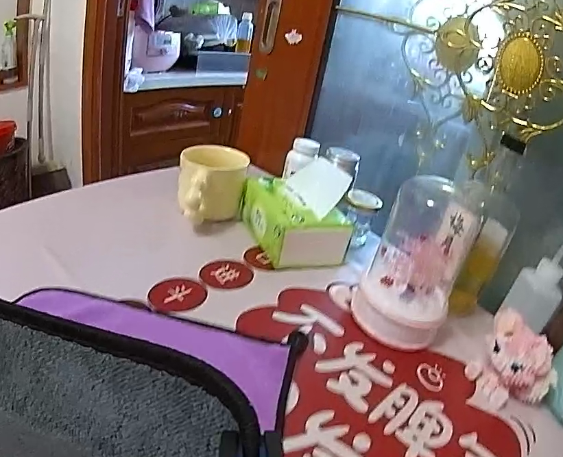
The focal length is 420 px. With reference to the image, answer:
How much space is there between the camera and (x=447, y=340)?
0.46 m

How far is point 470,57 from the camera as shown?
0.53 m

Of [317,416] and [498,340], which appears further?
[498,340]

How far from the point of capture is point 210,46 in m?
1.64

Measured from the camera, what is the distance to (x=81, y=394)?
123 millimetres

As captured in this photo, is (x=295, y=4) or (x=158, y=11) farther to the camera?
(x=158, y=11)

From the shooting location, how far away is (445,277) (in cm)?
43.4

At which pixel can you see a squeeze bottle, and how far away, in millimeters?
(542, 287), 413 millimeters

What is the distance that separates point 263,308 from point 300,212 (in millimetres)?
129

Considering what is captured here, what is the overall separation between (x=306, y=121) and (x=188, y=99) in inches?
38.00

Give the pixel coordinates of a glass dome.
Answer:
[419, 259]

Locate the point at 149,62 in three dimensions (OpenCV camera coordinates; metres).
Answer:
(-0.461, -0.642, 1.423)

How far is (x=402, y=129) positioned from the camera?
0.64 m

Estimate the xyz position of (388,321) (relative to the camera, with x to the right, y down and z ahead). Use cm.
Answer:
(11.2, 9.3, 41.8)

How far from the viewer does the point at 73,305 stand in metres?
0.38

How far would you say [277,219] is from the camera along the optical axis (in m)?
0.49

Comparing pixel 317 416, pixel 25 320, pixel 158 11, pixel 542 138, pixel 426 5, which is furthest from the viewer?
pixel 158 11

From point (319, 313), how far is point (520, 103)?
1.283ft

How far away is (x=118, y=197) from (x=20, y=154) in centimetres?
95.2
